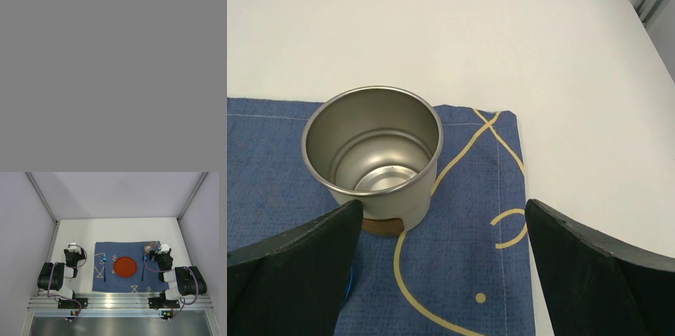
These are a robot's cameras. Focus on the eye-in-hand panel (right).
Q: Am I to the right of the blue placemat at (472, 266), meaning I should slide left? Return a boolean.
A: False
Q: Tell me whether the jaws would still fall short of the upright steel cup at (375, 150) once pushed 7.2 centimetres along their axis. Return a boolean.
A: False
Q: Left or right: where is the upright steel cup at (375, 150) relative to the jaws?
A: Left.
